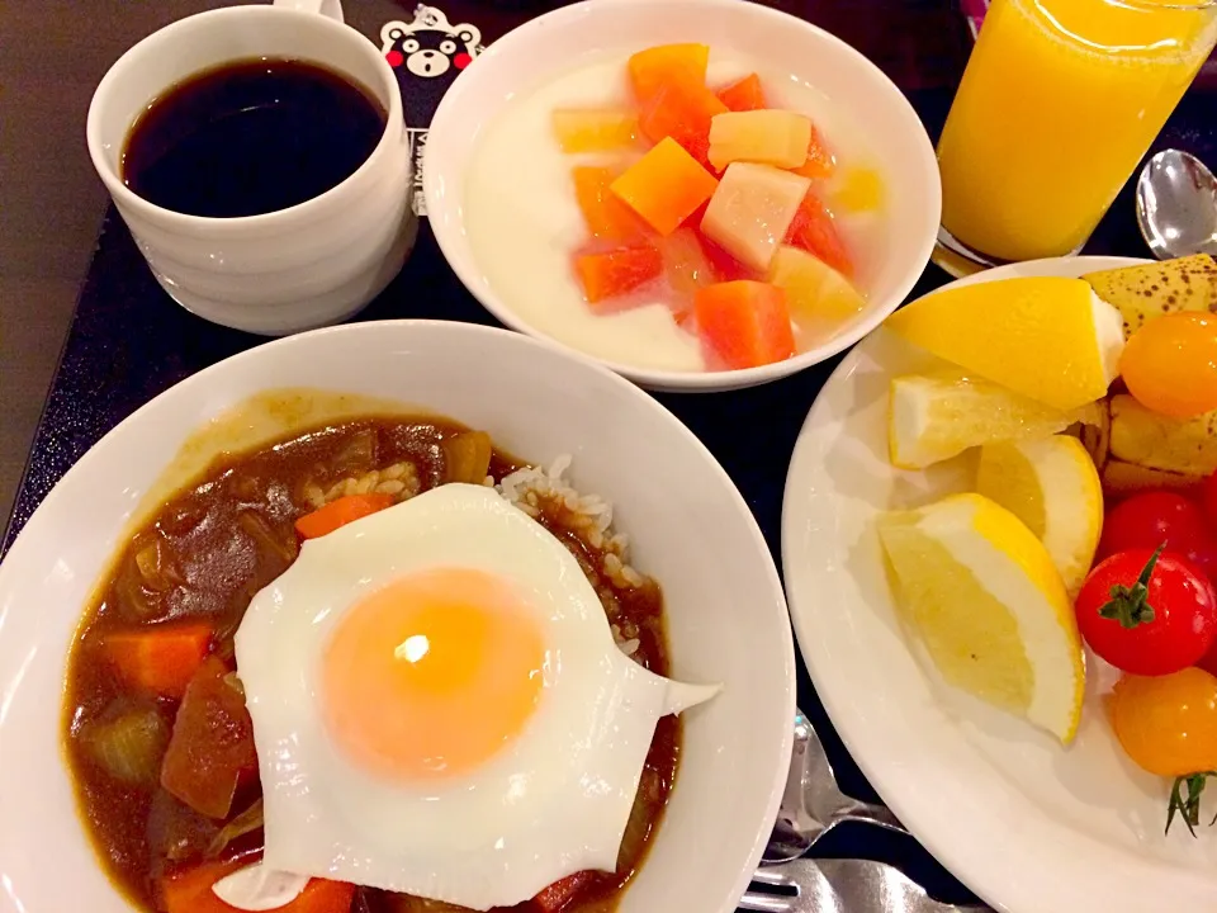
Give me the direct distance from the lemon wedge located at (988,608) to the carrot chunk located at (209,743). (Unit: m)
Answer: 0.182 m
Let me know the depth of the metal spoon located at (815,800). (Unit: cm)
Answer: 30.9 cm
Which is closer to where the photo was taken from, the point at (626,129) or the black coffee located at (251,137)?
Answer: the black coffee located at (251,137)
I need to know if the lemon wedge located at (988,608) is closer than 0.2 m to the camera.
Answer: no
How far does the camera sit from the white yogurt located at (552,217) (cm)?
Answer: 38.3 cm
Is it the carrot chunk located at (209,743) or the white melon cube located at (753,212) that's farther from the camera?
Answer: the white melon cube
